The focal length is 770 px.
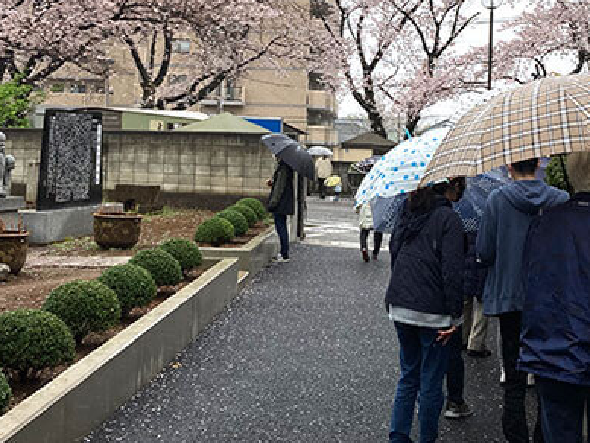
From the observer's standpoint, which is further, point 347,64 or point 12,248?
point 347,64

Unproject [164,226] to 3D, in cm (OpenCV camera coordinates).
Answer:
(-244, 8, 1502)

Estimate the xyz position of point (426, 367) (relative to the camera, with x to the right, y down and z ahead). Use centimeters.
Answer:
(78, 86, 453)

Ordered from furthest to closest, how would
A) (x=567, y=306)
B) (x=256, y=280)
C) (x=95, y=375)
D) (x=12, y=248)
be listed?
(x=256, y=280), (x=12, y=248), (x=95, y=375), (x=567, y=306)

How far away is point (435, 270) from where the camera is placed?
4.41 m

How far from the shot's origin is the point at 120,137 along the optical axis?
18.5 metres

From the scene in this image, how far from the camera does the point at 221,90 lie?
47.4 metres

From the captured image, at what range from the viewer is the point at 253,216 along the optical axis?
49.3 feet

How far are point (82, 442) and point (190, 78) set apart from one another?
3491 centimetres

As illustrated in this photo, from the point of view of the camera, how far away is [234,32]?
91.4 ft

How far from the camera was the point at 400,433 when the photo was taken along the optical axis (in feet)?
14.8

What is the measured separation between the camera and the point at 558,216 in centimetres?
305

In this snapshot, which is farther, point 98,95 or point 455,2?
point 98,95

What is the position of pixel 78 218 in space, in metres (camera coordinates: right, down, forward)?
(-3.81, -0.07, 14.20)

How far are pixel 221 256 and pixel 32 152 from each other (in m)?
8.66

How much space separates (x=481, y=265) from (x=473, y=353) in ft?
9.42

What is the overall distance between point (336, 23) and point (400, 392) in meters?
28.6

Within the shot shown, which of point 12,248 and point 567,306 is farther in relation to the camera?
point 12,248

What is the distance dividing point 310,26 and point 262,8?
4.79 meters

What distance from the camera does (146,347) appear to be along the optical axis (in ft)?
20.5

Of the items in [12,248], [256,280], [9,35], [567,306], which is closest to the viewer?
[567,306]

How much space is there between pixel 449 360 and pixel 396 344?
2.51 meters

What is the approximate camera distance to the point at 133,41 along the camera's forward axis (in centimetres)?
2594
